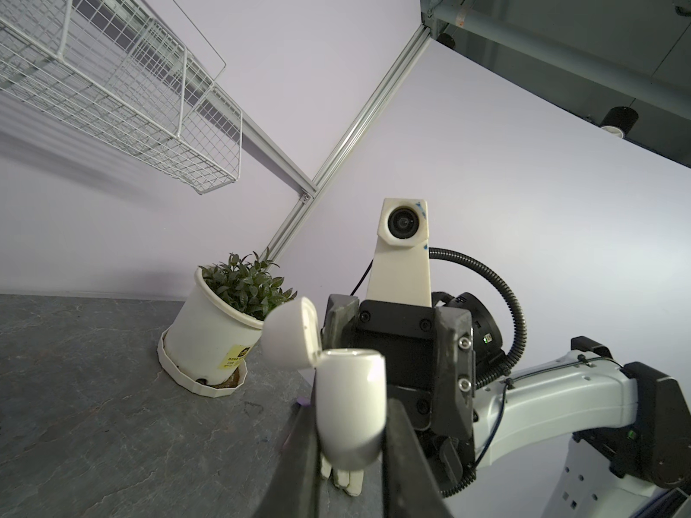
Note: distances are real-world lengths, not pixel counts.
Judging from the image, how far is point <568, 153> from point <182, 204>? around 91.7 centimeters
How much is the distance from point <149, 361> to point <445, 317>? around 48.9 centimeters
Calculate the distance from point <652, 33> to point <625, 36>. around 15.7 centimeters
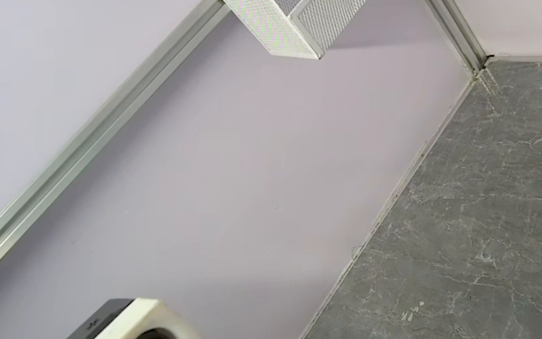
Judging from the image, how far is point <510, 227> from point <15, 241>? around 56.4 centimeters
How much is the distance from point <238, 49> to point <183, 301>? around 33.0 centimeters
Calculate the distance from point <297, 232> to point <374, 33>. around 32.6 centimeters
